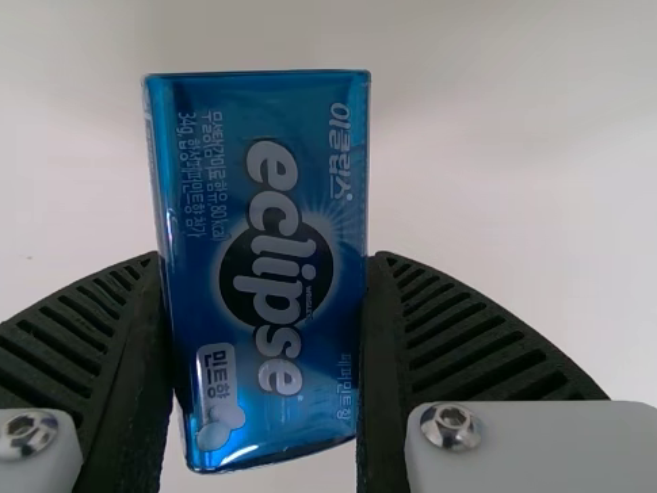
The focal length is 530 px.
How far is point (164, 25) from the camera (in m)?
0.179
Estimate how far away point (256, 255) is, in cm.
9.5
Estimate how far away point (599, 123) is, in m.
0.175
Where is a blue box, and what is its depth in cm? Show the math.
Location: (260, 152)
Edges: (256, 72), (267, 461)
Size in pixels = √((267 − 256)² + (461 − 72)²) = 389 px
Physical size ≈ 7.3 cm
Distance from the camera = focal length × physical size / size in pixels = 530 × 7.3 / 389 = 9.9 cm
